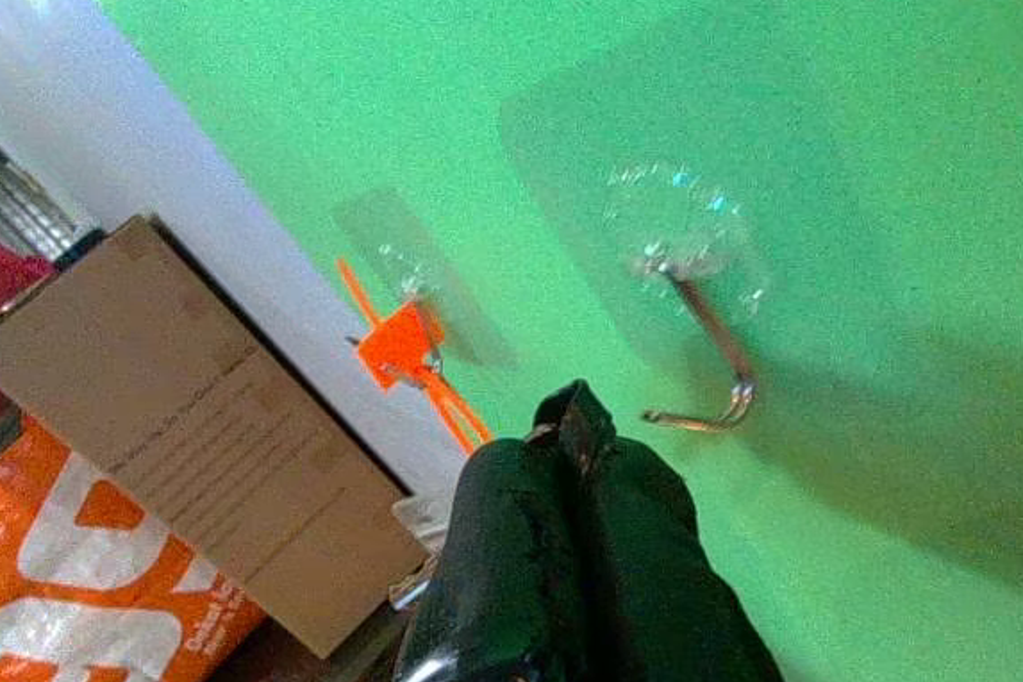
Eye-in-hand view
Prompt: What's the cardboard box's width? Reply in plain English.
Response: 6.2 inches or so.

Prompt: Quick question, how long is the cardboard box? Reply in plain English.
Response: It comes to about 15.0 inches.

